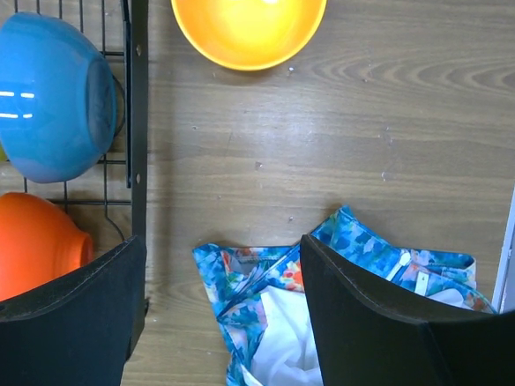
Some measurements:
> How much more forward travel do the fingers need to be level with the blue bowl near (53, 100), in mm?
The blue bowl near (53, 100) is 97 mm ahead.
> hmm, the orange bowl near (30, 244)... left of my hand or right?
I'd say left.
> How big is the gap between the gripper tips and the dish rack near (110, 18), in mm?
My estimate: 255 mm.
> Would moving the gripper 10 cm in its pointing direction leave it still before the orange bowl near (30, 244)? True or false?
false
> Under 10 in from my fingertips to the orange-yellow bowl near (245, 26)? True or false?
true
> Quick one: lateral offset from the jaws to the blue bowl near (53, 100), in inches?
I'd say 4.0 in to the left.
